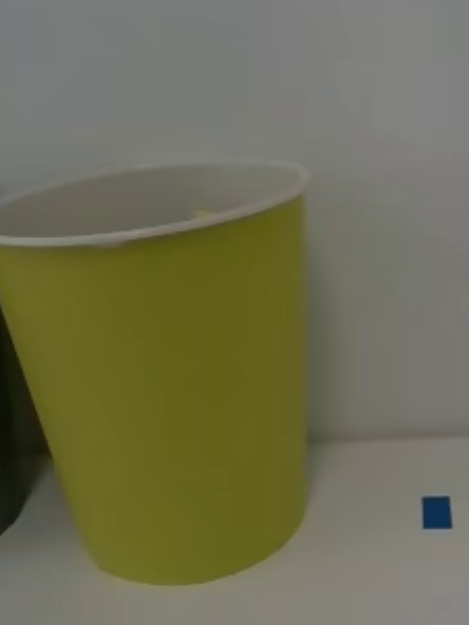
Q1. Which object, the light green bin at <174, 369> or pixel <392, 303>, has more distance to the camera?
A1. Pixel <392, 303>, it's more distant.

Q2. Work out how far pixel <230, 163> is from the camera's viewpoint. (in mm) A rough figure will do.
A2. The camera is 558 mm from pixel <230, 163>.

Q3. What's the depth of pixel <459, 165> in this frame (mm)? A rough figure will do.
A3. Looks like 553 mm.

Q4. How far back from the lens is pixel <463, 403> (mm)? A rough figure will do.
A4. Around 620 mm.

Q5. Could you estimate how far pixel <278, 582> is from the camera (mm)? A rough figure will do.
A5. Around 494 mm.

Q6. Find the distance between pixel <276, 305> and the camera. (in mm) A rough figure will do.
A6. Looks like 460 mm.

